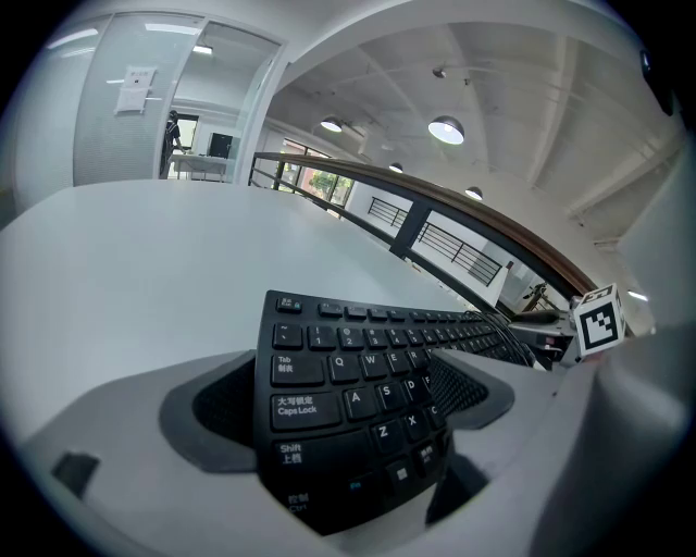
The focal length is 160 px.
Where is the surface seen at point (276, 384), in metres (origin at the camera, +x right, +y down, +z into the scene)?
(-0.031, 0.048, 0.061)

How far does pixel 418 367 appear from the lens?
0.312 feet

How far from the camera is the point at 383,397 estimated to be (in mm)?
72

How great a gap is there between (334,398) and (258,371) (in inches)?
1.44

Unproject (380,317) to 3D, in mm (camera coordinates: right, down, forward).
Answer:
(25, 32, 123)

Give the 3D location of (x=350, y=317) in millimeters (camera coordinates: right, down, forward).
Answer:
(2, 29, 113)

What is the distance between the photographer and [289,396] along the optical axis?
0.06 meters

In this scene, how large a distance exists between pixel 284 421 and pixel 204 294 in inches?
4.93

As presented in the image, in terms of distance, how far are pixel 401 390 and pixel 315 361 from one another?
0.05 metres

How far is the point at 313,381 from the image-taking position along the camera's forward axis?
67 mm

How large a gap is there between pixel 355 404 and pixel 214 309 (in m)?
0.12

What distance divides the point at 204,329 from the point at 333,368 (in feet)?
0.31

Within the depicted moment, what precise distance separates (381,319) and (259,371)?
0.09m

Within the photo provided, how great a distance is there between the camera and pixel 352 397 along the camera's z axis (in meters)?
0.07

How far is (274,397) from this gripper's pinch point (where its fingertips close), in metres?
0.07

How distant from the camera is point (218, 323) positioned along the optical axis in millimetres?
100

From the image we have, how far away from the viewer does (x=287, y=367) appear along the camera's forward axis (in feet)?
0.23

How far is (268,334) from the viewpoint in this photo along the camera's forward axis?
0.08m

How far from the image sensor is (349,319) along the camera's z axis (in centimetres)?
11.3
